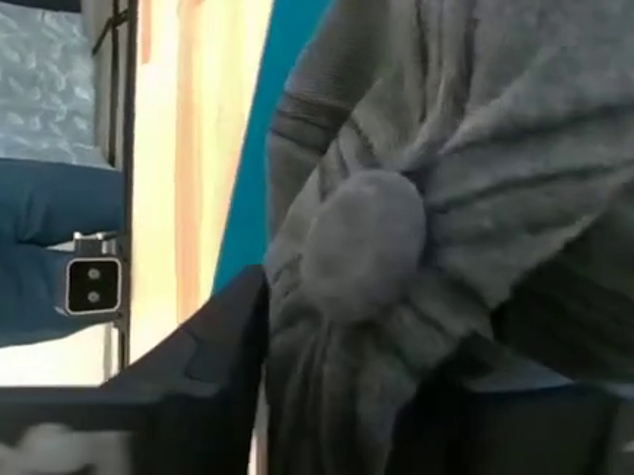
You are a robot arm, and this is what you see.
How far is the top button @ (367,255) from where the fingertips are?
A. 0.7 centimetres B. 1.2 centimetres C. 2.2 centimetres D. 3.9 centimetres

D.

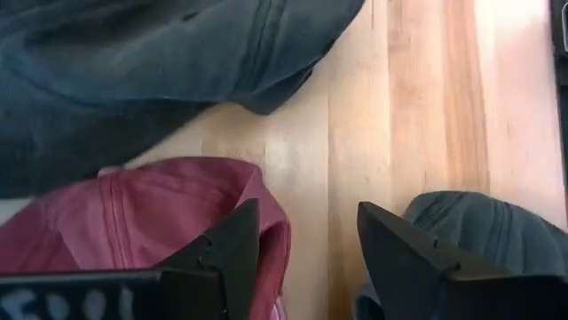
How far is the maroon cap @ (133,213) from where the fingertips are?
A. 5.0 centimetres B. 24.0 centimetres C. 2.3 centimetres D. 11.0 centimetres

D.

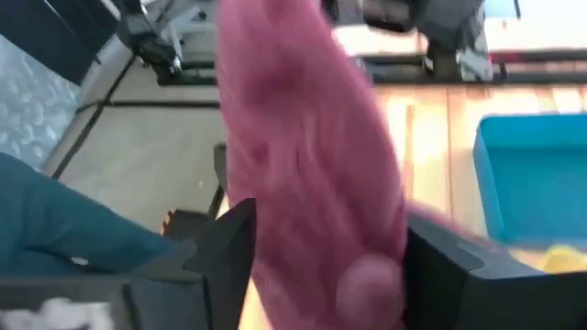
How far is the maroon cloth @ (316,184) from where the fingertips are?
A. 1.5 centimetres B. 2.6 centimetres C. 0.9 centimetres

B.

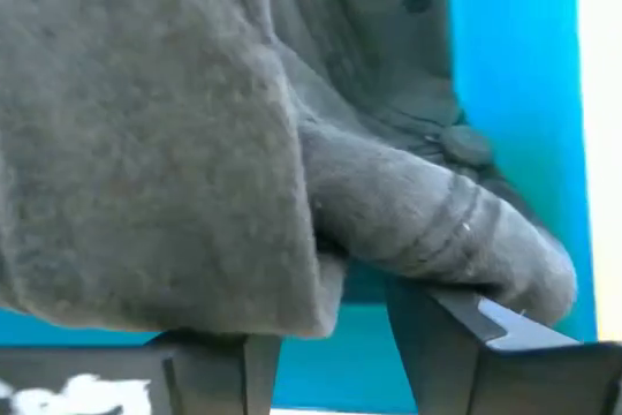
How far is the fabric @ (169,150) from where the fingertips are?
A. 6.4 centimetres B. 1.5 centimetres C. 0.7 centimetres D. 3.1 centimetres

A.

